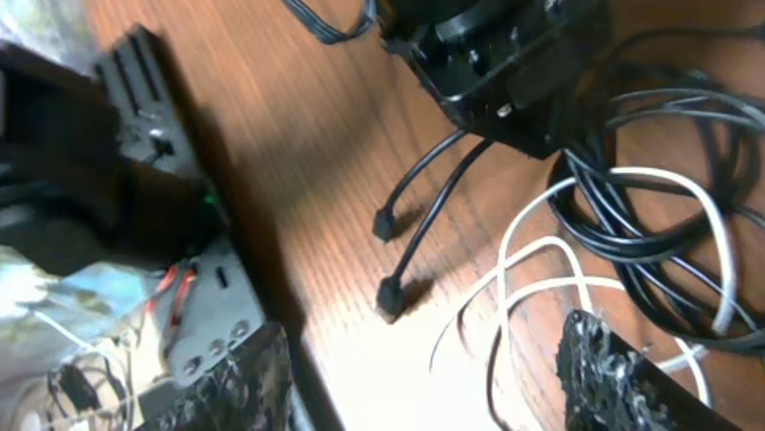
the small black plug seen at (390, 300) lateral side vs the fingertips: Left
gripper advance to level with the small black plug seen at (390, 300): 16.0 centimetres
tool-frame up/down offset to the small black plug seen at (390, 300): Down by 10.7 centimetres
